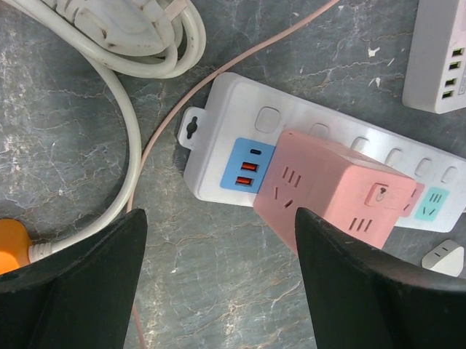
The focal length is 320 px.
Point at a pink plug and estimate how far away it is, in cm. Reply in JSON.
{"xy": [322, 178], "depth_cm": 16.2}
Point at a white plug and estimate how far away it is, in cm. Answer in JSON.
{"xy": [442, 261], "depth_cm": 38.7}
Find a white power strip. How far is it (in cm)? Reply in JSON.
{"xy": [448, 54], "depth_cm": 22.6}
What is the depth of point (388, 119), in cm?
27.2
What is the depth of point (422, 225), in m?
0.306
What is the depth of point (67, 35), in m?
0.139
